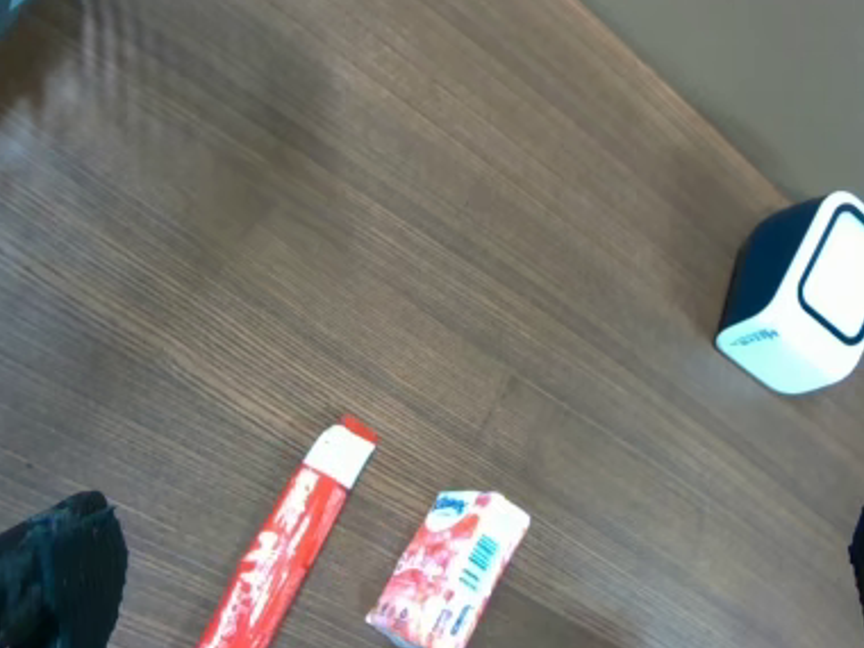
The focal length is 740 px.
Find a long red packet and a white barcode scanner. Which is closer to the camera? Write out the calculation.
Long red packet: pixel (276, 562), depth ~ 32.8 cm
White barcode scanner: pixel (817, 269), depth ~ 49.1 cm
Compare the depths: 32.8 < 49.1
Closer: long red packet
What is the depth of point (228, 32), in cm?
39.1
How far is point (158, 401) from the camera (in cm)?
32.6
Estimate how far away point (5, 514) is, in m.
0.287
